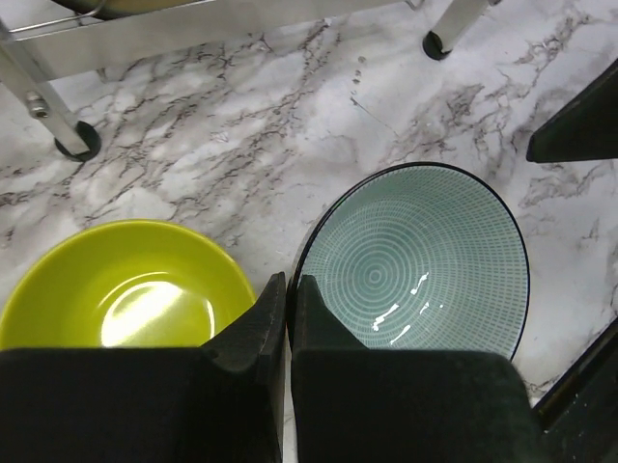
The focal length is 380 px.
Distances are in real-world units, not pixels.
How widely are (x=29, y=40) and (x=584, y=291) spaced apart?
1.231ft

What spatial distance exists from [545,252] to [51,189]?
0.339m

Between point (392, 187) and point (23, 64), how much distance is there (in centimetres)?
15.6

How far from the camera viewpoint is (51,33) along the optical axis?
16.3 centimetres

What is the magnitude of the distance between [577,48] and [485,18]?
9.2 centimetres

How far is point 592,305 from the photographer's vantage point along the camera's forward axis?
0.945ft

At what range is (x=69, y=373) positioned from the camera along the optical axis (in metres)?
0.033

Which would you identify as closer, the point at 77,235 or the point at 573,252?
the point at 77,235

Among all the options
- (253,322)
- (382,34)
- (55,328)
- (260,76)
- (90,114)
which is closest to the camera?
(253,322)

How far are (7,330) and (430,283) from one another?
18.1cm

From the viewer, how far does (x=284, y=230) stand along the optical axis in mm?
245

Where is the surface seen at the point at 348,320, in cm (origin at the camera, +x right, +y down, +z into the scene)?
(1.6, 3.9, 17.4)

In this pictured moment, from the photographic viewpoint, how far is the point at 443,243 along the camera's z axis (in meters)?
0.178

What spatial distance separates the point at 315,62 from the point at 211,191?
0.395 feet

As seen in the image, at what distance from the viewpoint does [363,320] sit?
178 millimetres

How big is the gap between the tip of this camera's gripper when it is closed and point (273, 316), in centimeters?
4.9

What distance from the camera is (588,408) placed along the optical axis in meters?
0.267

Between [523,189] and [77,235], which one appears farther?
[523,189]

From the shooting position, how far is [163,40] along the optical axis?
18.8 cm

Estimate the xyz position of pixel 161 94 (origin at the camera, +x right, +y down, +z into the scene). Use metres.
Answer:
(-0.097, -0.092, 0.242)

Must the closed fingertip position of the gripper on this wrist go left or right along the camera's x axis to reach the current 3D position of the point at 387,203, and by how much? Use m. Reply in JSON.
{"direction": "right", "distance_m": 0.040}

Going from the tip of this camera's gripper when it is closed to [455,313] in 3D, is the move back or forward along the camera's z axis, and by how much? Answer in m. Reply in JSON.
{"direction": "forward", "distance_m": 0.033}

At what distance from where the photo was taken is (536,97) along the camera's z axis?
309mm

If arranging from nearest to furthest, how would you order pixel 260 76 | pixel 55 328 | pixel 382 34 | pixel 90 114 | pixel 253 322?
pixel 253 322
pixel 55 328
pixel 90 114
pixel 260 76
pixel 382 34

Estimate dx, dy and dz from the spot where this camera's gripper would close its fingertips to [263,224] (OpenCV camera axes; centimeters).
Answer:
(-2.5, -2.6, 9.3)

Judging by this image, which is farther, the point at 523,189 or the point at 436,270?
the point at 523,189

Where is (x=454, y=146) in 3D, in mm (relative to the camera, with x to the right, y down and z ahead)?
(107, -68, 284)
